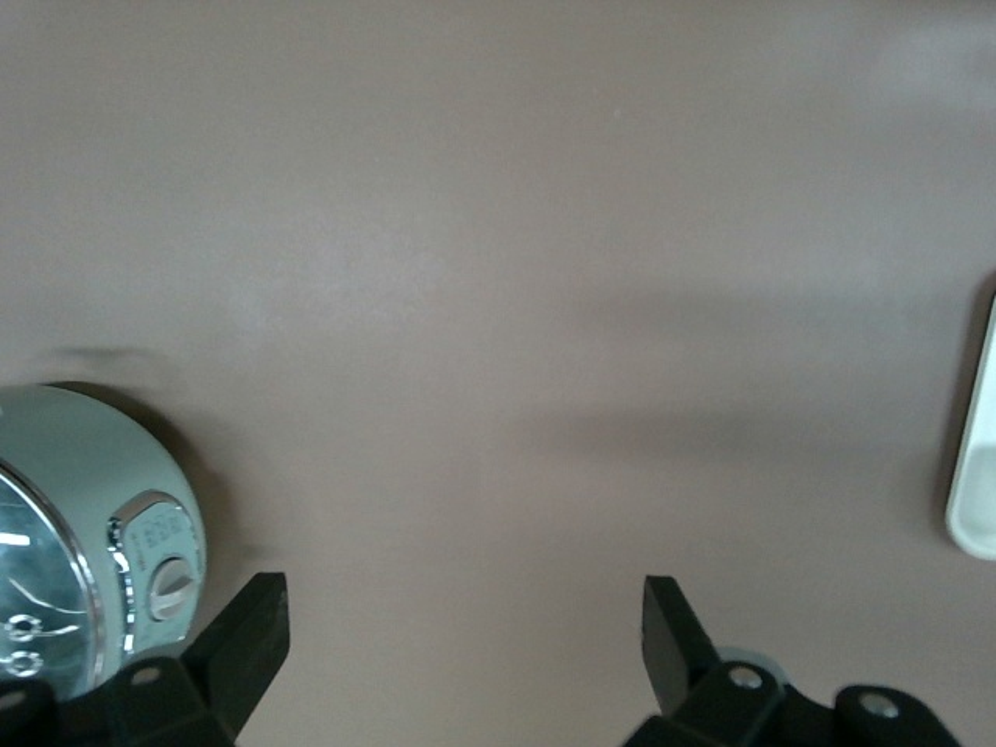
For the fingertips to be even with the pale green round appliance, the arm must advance 0.196 m.
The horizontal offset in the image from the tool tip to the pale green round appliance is 0.234 m left.
